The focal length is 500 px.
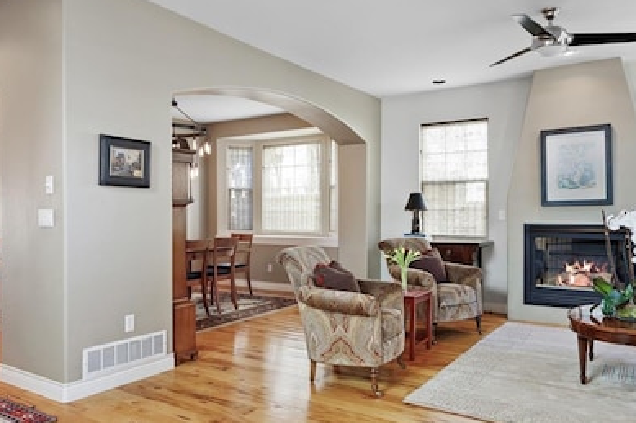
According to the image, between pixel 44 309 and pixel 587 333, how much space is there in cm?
365

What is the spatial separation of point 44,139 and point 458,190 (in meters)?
4.90

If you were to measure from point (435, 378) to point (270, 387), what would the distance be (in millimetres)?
1223

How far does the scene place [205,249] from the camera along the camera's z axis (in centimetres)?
609

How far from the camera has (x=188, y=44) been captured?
14.0 feet

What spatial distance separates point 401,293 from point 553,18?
2.59 m

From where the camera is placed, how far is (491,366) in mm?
3982

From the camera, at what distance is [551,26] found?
3.88 m

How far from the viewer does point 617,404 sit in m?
3.17

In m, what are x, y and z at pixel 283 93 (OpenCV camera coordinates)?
(-0.36, -1.24, 5.37)

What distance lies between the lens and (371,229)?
701 centimetres

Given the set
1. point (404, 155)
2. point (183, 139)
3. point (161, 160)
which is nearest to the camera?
point (161, 160)

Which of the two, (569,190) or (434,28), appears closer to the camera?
(434,28)

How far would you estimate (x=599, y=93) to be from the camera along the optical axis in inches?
213

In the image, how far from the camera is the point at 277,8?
4.08m

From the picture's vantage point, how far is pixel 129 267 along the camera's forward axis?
372 cm

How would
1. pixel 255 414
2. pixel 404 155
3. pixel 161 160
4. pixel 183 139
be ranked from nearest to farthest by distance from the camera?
pixel 255 414 → pixel 161 160 → pixel 183 139 → pixel 404 155

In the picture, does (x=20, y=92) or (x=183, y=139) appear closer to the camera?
(x=20, y=92)

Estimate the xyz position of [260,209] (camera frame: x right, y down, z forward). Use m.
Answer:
(-1.00, -0.02, 8.84)

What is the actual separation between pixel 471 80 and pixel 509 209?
1.67 m

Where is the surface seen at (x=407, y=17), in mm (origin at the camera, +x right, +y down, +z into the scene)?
(755, -1628, 4264)

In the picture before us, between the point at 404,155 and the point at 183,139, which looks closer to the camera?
the point at 183,139

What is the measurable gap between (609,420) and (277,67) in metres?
4.19
